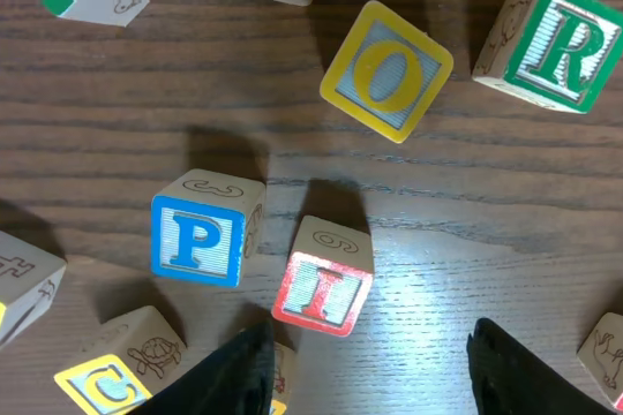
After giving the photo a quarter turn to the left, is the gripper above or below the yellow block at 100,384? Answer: above
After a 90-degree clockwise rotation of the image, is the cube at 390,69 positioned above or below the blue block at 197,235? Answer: below
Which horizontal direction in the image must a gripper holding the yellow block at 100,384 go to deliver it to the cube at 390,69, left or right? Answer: right
